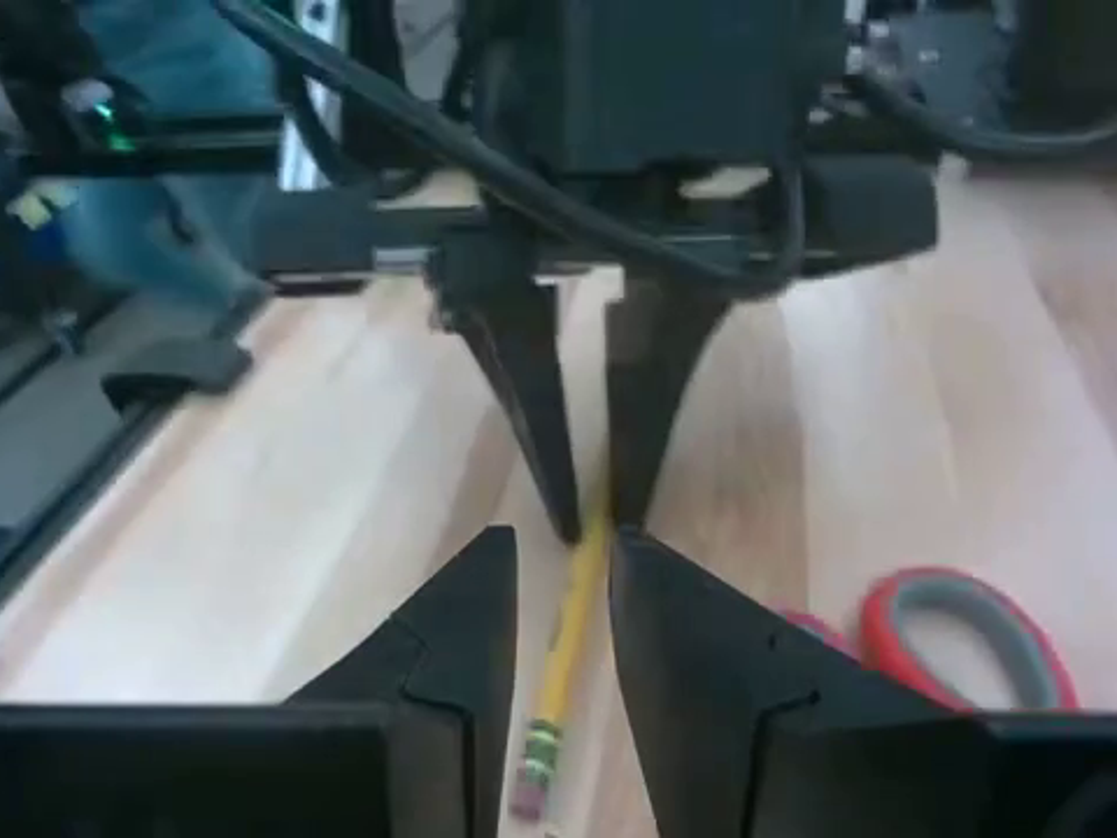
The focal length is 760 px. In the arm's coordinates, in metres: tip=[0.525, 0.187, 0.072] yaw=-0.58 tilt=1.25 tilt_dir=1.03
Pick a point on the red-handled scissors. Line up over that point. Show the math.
Red-handled scissors: pixel (920, 590)
Where the gripper would land: (577, 817)
Offset right in the picture ≈ 0.091 m
Offset up in the picture ≈ 0.048 m
Picture right, in the arm's axes = (cos(yaw), sin(yaw)) = (cos(-0.58), sin(-0.58)) = (0.836, -0.548)
Picture up, in the arm's axes = (-sin(yaw), cos(yaw)) = (0.548, 0.836)
Move = offset right × picture right + offset up × picture up = 0.091 × (0.836, -0.548) + 0.048 × (0.548, 0.836) = (0.102, -0.010) m
New position = tip + move = (0.525, 0.187) + (0.102, -0.010) = (0.627, 0.177) m
Length of the move = √(0.102² + (-0.010)²) = 0.102 m
Lined up already (within 0.02 m)? 0.102 ≥ 0.02, so no
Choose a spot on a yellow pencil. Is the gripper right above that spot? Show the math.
Yellow pencil: pixel (589, 557)
Where the gripper would land: (577, 817)
Offset right in the picture ≈ 0.010 m
Offset up in the picture ≈ 0.071 m
Picture right, in the arm's axes = (cos(yaw), sin(yaw)) = (cos(-0.58), sin(-0.58)) = (0.836, -0.548)
Picture up, in the arm's axes = (-sin(yaw), cos(yaw)) = (0.548, 0.836)
Move = offset right × picture right + offset up × picture up = 0.010 × (0.836, -0.548) + 0.071 × (0.548, 0.836) = (0.047, 0.054) m
New position = tip + move = (0.525, 0.187) + (0.047, 0.054) = (0.572, 0.241) m
Length of the move = √(0.047² + 0.054²) = 0.072 m
Lined up (within 0.02 m)? 0.072 ≥ 0.02, so no
